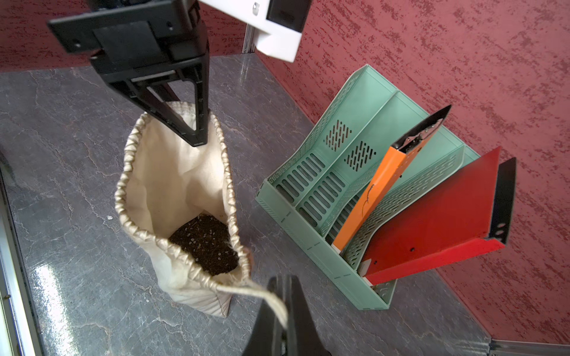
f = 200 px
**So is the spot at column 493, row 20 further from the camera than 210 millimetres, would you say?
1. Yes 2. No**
1. Yes

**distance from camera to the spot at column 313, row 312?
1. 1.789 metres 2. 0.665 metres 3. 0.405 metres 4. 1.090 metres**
3. 0.405 metres

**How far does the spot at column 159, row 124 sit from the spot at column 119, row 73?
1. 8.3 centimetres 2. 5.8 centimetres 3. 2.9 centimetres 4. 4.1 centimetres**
2. 5.8 centimetres

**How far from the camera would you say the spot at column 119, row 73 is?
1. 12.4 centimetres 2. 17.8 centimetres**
1. 12.4 centimetres

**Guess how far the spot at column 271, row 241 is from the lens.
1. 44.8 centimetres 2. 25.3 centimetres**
1. 44.8 centimetres

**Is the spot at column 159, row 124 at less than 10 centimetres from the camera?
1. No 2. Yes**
1. No

